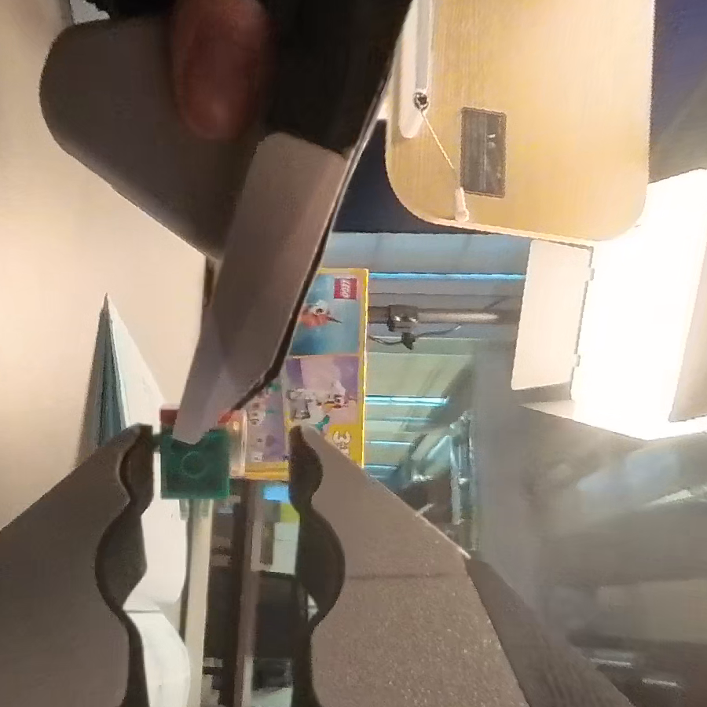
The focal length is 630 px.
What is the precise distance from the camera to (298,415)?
0.560 metres

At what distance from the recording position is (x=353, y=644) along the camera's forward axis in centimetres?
7.6

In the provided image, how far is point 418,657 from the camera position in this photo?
0.247ft

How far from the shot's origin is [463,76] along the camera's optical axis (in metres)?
0.599

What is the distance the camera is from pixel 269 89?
123mm

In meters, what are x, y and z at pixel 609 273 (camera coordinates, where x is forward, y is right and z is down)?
(0.809, 0.267, -0.069)

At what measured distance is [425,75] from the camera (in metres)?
0.555

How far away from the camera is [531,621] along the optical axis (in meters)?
0.084

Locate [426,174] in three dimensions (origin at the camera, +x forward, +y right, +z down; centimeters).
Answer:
(56.8, 4.7, -13.0)

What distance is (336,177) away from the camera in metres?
0.118

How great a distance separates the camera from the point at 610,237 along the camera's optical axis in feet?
2.052
